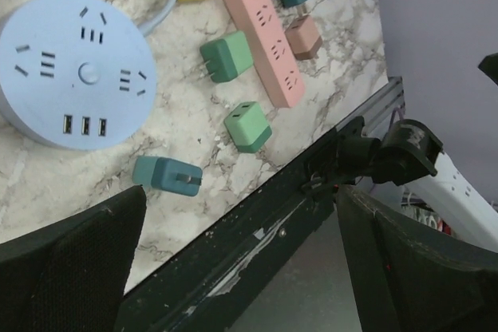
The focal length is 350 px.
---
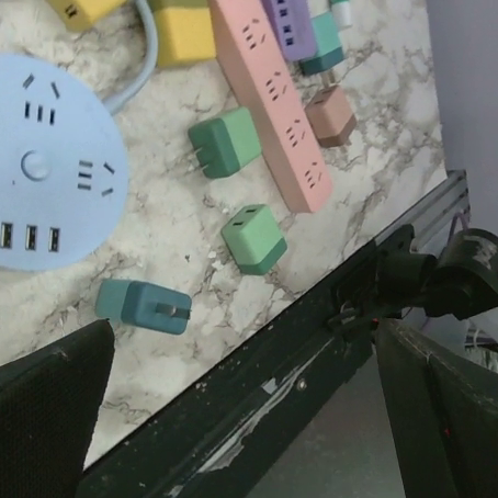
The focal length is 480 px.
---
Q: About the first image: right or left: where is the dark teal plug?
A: left
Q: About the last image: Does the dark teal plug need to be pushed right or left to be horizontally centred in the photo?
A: right
